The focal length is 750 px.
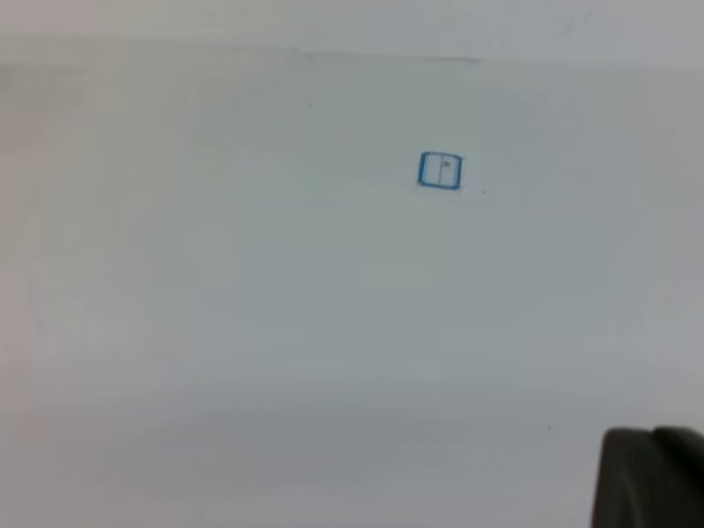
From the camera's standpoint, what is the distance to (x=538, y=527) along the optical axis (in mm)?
271

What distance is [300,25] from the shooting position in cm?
53.4

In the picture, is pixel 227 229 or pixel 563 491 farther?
pixel 227 229

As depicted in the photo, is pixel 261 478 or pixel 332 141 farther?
pixel 332 141

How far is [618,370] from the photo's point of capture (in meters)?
0.336

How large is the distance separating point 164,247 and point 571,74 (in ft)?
1.114

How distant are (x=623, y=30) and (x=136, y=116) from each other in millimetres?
349

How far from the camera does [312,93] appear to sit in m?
0.497

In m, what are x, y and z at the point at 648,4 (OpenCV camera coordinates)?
(0.209, -0.184, 0.541)

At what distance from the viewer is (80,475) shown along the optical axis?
0.267 m

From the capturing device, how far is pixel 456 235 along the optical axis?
39.8 centimetres

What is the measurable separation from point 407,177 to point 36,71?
247 millimetres

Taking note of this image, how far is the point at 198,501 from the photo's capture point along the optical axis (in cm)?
26.4

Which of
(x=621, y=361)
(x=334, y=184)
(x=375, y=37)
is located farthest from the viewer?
(x=375, y=37)

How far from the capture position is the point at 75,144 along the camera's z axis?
0.424m

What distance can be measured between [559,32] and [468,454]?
14.52 inches

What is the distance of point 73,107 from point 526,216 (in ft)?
0.900

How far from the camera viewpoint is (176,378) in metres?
0.305

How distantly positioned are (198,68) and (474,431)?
32.4 centimetres

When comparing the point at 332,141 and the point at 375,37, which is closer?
the point at 332,141

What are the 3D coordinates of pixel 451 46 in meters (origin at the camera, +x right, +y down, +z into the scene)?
(0.072, -0.158, 0.551)

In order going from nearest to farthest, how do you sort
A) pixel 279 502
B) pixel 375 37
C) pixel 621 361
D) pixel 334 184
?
1. pixel 279 502
2. pixel 621 361
3. pixel 334 184
4. pixel 375 37

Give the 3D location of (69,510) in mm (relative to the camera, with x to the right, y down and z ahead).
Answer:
(-97, 85, 257)
